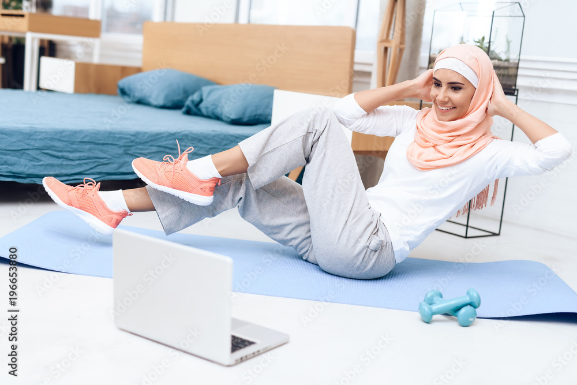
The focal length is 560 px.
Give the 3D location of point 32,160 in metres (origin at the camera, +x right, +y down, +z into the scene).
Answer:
(-1.05, -0.13, 2.30)

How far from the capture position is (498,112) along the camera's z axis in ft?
5.28

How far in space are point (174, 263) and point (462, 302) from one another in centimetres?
79

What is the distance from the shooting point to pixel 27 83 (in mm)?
4645

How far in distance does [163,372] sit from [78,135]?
1533mm

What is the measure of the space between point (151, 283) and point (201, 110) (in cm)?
218

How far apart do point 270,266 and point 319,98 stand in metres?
0.99

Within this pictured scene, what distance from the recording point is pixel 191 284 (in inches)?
44.1

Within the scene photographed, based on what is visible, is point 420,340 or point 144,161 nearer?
point 420,340

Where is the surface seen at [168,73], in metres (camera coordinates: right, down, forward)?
(-0.80, -0.79, 3.72)

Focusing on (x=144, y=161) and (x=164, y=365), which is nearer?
(x=164, y=365)

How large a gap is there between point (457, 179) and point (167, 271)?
89 centimetres

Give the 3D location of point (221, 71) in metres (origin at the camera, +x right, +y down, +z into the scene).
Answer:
(-0.46, -0.83, 3.84)

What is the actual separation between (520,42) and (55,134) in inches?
81.0

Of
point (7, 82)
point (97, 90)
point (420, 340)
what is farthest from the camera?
point (7, 82)

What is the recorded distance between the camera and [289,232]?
1.74 metres

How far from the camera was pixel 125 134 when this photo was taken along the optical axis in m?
2.46

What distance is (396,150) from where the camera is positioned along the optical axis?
1.73 metres

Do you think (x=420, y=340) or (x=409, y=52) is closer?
(x=420, y=340)

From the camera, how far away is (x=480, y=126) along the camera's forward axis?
1.64 m

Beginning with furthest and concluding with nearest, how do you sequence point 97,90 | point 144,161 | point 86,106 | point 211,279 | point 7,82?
point 7,82, point 97,90, point 86,106, point 144,161, point 211,279

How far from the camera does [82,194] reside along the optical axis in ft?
5.51

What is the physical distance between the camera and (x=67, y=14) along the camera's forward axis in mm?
5539
